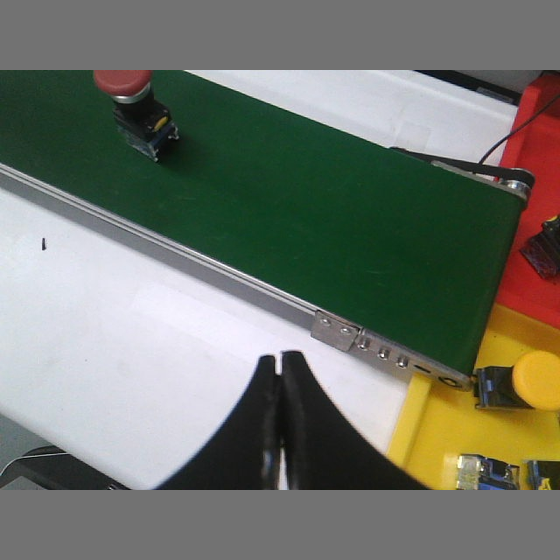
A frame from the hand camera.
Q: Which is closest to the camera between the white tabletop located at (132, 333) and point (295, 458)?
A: point (295, 458)
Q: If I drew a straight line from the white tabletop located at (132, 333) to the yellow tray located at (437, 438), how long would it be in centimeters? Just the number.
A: 26.1
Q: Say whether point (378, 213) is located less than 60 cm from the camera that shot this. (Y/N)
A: Y
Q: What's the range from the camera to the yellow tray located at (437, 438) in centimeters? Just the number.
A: 33.0
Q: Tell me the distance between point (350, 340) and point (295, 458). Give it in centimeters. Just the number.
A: 25.1
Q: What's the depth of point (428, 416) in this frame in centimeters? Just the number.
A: 33.5
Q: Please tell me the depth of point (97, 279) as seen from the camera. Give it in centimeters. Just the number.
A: 38.6
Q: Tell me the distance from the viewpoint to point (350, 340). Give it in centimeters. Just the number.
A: 32.0
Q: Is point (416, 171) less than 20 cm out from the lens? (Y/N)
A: N
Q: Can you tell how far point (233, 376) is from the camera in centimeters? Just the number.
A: 35.4
